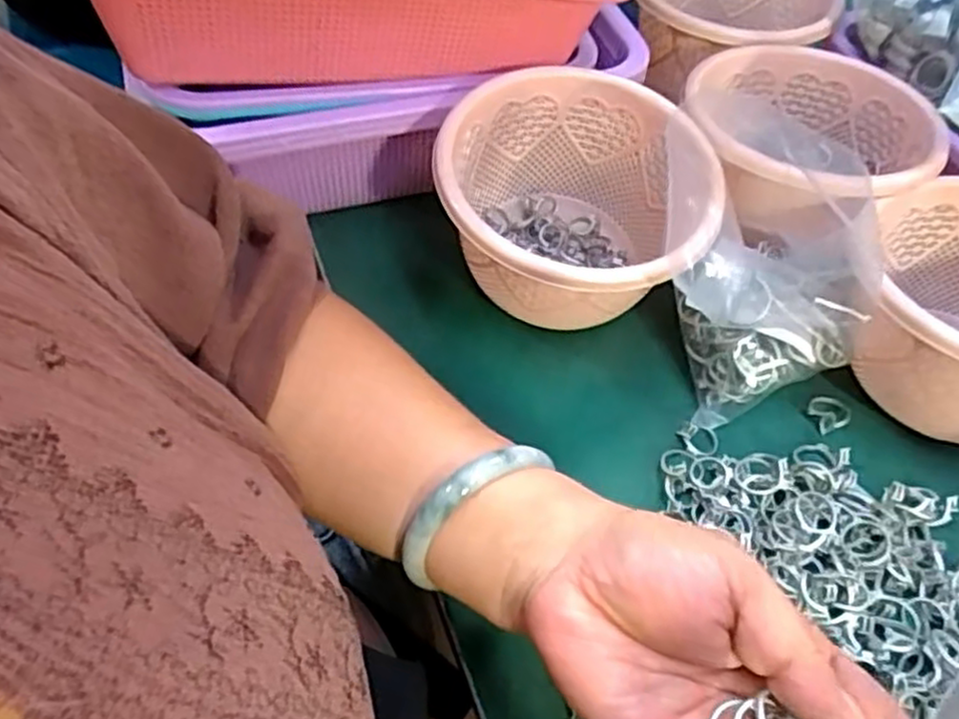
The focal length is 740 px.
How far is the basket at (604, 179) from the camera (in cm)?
41.0
